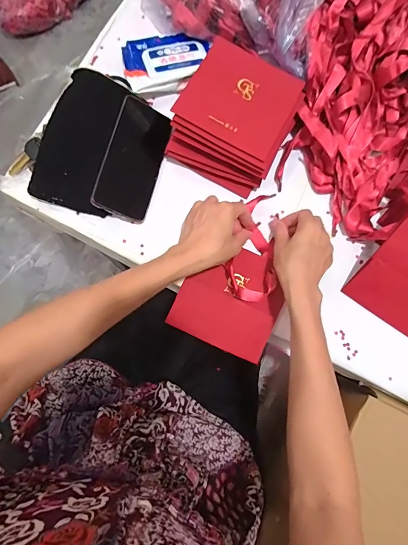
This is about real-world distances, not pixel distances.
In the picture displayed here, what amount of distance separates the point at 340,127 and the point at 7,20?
58.23 inches

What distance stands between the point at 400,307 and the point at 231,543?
15.07 inches

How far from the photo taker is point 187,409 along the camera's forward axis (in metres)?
0.542

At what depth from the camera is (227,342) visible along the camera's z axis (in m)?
0.473

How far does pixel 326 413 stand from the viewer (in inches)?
13.81

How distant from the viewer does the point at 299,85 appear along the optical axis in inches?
18.50

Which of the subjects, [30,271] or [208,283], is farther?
[30,271]

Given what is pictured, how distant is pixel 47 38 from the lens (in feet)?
4.597

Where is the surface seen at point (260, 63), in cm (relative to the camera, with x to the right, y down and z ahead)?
(8.0, -29.5, 47.7)

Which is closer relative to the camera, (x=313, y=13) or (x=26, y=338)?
(x=26, y=338)

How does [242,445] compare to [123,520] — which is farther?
[242,445]

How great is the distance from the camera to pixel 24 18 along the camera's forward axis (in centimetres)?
128.9

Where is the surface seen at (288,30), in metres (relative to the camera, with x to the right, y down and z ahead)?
(0.114, -0.327, 0.457)

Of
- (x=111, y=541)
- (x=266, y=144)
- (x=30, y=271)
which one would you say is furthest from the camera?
(x=30, y=271)

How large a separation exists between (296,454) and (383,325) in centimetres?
23.7

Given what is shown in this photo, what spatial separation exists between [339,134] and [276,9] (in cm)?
19.0

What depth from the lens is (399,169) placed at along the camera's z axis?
50.4 centimetres

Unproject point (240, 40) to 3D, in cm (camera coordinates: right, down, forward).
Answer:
(5.5, -35.0, 51.0)

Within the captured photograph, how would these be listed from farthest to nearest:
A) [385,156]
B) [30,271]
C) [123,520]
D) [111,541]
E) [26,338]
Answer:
1. [30,271]
2. [385,156]
3. [26,338]
4. [123,520]
5. [111,541]

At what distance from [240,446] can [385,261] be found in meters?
0.354

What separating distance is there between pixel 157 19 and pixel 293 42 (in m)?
0.219

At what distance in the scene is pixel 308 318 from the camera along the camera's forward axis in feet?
1.291

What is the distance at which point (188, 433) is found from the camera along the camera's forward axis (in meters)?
0.521
